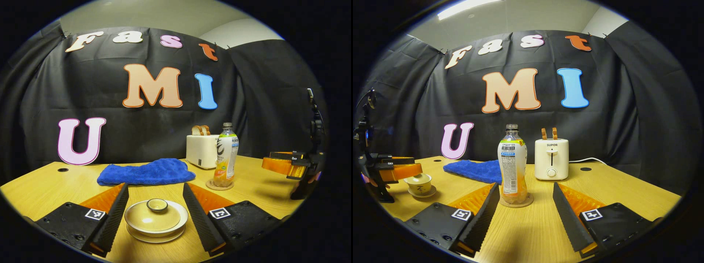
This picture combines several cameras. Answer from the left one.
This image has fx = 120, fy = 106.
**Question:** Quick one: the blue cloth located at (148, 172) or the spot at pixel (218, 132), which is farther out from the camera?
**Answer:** spot at pixel (218, 132)

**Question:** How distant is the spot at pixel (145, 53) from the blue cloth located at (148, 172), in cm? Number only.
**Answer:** 97

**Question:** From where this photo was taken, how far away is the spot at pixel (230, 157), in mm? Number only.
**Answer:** 333

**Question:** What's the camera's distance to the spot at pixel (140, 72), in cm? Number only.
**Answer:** 70

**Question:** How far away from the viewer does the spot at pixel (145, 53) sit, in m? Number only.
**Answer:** 0.74

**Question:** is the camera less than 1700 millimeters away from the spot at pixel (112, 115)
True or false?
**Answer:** True.

